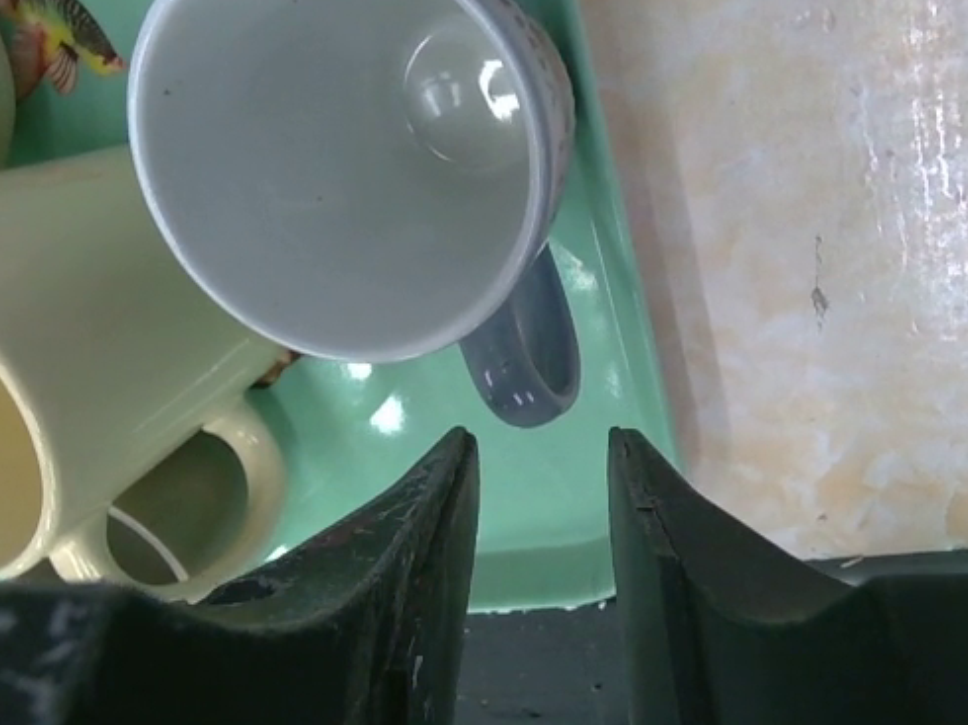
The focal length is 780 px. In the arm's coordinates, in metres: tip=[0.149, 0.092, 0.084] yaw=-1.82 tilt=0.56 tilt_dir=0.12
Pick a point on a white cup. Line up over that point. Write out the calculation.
White cup: pixel (83, 356)
Spot straight below the gripper: (608, 325)
Offset right in the picture ~ -0.093 m
Offset up in the picture ~ 0.013 m (as if seen from straight overhead; perspective puts the point's pixel below the landing spot)
Picture right, in the arm's axes = (cos(yaw), sin(yaw)) = (cos(-1.82), sin(-1.82)) = (-0.247, -0.969)
Picture up, in the arm's axes = (-sin(yaw), cos(yaw)) = (0.969, -0.247)
Move = offset right * picture right + offset up * picture up = -0.093 * (-0.247, -0.969) + 0.013 * (0.969, -0.247) = (0.036, 0.087) m
Goal = tip + move = (0.149, 0.092) + (0.036, 0.087) = (0.185, 0.179) m
Length of the move = sqrt(0.036**2 + 0.087**2) = 0.094 m
Lined up before moving (within 0.02 m)? 0.094 >= 0.02, so no
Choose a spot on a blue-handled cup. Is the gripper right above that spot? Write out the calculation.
Blue-handled cup: pixel (352, 111)
Spot straight below the gripper: (608, 325)
Offset right in the picture ~ -0.053 m
Offset up in the picture ~ 0.059 m
Picture right, in the arm's axes = (cos(yaw), sin(yaw)) = (cos(-1.82), sin(-1.82)) = (-0.247, -0.969)
Picture up, in the arm's axes = (-sin(yaw), cos(yaw)) = (0.969, -0.247)
Move = offset right * picture right + offset up * picture up = -0.053 * (-0.247, -0.969) + 0.059 * (0.969, -0.247) = (0.070, 0.037) m
Goal = tip + move = (0.149, 0.092) + (0.070, 0.037) = (0.219, 0.129) m
Length of the move = sqrt(0.070**2 + 0.037**2) = 0.079 m
Lined up (within 0.02 m)? 0.079 >= 0.02, so no
